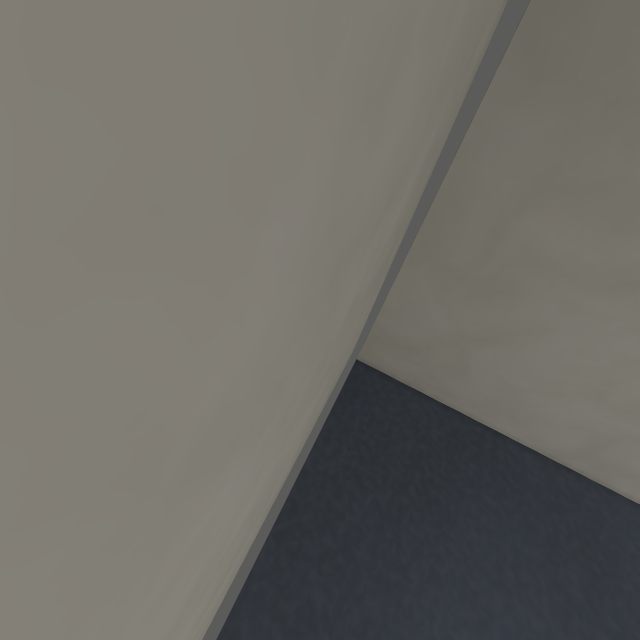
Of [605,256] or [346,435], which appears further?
[346,435]

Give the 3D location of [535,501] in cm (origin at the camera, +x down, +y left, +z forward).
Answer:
(107.5, -127.6, 146.3)

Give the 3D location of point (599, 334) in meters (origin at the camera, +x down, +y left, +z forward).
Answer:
(0.059, -1.131, 1.000)

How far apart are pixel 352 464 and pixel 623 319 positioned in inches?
54.49

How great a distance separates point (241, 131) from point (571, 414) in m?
1.93

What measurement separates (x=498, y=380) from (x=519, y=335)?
0.37m

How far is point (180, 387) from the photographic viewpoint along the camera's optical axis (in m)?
0.10

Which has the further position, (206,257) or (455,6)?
(455,6)

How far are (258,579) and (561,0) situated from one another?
2.17 metres

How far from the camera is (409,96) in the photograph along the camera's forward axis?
0.720 feet

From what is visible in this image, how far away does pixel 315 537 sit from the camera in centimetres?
123.8

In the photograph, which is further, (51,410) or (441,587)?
(441,587)

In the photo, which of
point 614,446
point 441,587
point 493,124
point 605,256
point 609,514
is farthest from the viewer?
point 609,514

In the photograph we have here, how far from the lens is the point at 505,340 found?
1.22 meters

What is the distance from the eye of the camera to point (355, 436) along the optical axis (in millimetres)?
1562

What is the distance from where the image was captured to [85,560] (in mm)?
99

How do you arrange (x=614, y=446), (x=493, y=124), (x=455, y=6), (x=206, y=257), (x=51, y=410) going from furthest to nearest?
1. (x=614, y=446)
2. (x=493, y=124)
3. (x=455, y=6)
4. (x=206, y=257)
5. (x=51, y=410)

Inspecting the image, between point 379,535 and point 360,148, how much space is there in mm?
1676

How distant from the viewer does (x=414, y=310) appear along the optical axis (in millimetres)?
1352

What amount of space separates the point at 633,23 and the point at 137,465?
1.15 metres

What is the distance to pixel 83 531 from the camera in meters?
0.09

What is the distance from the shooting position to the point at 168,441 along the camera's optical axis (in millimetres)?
116

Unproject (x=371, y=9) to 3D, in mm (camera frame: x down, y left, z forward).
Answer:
(-136, -22, 108)
